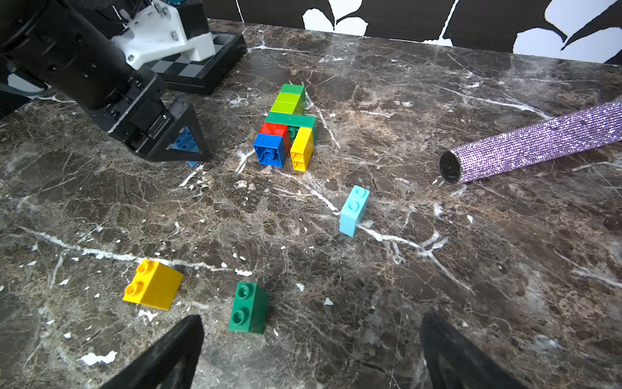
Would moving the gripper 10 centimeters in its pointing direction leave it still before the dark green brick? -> No.
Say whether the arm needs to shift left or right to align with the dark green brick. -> Left.
